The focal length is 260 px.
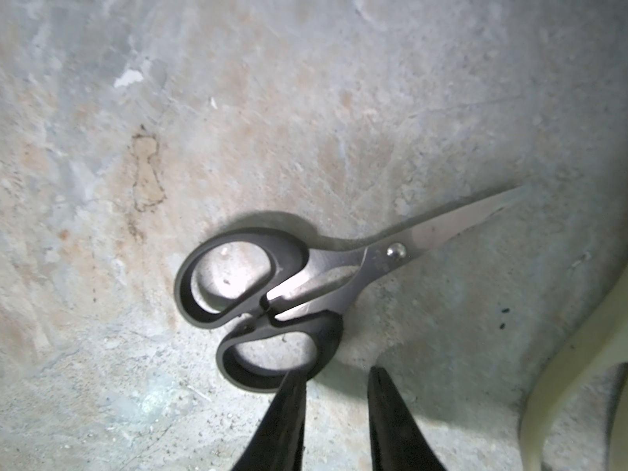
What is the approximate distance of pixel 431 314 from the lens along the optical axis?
3.43 inches

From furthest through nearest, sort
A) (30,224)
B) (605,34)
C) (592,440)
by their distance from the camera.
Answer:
(30,224)
(592,440)
(605,34)

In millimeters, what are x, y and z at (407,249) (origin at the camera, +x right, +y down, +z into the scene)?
(31, 4, 84)

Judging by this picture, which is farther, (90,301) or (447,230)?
(90,301)

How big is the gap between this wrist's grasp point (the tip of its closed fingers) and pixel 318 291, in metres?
0.032

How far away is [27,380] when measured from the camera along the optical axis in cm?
13.7

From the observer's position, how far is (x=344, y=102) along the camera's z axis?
80 millimetres

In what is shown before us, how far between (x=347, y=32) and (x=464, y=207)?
0.196 ft

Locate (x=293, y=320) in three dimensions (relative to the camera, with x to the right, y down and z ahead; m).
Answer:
(-0.007, 0.029, 0.098)

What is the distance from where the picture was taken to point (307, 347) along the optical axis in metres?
0.100

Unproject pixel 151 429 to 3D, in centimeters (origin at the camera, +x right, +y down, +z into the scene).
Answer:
(-7.5, 8.3, 12.7)

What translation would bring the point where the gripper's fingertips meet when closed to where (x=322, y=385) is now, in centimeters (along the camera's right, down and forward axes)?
(-0.3, 0.4, 0.7)

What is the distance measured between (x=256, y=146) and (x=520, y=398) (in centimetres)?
11.9

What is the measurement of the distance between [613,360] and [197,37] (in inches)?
5.92

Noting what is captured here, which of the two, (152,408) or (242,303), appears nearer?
(242,303)

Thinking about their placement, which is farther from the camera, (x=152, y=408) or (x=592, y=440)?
(x=152, y=408)

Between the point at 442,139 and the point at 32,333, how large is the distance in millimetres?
187

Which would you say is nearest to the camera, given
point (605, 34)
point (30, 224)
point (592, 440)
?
point (605, 34)

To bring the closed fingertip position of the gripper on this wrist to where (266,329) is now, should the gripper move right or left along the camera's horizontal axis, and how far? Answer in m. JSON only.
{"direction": "left", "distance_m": 0.024}

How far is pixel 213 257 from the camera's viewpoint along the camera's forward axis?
0.100 metres

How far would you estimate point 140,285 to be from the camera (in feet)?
0.361

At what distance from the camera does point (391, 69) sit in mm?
76

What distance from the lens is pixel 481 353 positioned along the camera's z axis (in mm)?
86

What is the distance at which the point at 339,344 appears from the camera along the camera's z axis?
0.097 metres

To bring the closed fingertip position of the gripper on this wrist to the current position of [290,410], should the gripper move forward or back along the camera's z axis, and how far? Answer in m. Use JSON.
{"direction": "back", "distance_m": 0.019}

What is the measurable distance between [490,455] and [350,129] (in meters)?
0.119

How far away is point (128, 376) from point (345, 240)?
114 mm
